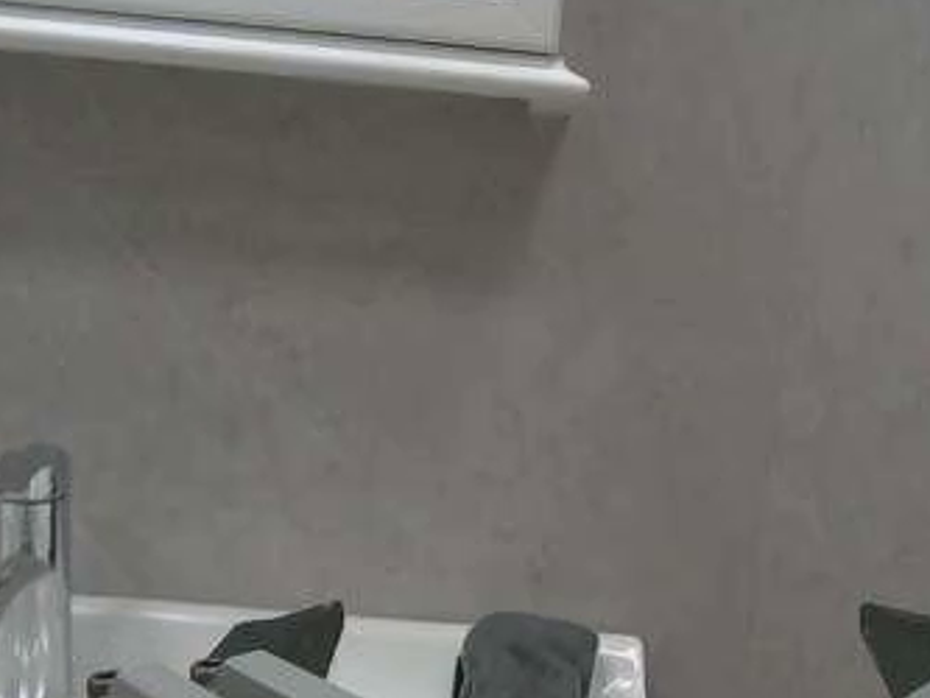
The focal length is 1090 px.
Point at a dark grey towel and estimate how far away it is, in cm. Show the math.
Position in the image: (523, 665)
Opposite edges: (459, 665), (593, 665)
Size in pixels = 593 − 459 = 134 px
Real size ≈ 8.8 cm
Depth = focal length × real size / size in pixels = 1090 × 8.8 / 134 = 71.6 cm
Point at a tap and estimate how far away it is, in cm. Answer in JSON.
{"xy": [20, 596], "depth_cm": 66.4}
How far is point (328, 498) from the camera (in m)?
0.75
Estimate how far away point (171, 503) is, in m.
0.75
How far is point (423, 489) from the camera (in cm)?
75.4
